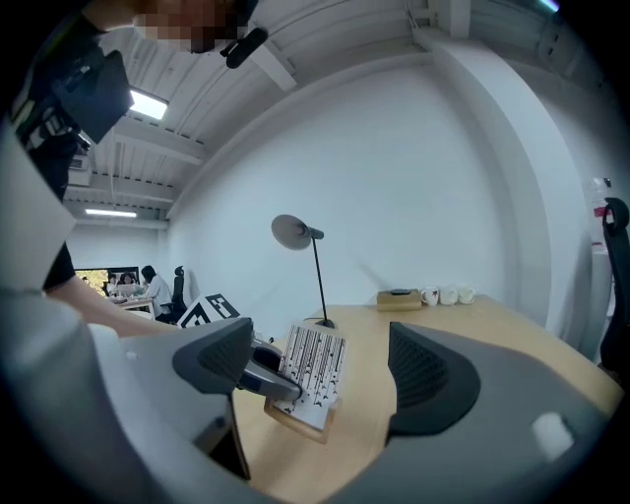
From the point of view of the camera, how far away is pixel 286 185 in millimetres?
1142

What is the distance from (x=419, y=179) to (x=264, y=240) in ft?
4.03

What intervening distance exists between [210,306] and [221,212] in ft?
6.01

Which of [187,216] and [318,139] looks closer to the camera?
[318,139]

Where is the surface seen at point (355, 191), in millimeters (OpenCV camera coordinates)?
(243, -374, 897)

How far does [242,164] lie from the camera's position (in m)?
1.43

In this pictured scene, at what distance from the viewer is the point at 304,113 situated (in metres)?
1.06

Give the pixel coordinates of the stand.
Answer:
(317, 431)

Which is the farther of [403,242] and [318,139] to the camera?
[318,139]

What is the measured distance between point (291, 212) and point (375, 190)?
0.62m

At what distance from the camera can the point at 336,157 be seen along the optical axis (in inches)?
37.30

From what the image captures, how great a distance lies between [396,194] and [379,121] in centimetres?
55.8

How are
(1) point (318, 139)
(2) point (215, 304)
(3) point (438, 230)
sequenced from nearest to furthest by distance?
1. (2) point (215, 304)
2. (3) point (438, 230)
3. (1) point (318, 139)

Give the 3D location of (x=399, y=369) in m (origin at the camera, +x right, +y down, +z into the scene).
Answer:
(0.046, 0.067, 0.065)

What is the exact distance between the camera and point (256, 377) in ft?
0.47

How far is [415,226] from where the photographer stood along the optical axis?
0.75 meters

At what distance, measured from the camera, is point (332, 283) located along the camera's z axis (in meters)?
0.98

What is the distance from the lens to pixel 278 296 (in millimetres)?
1199
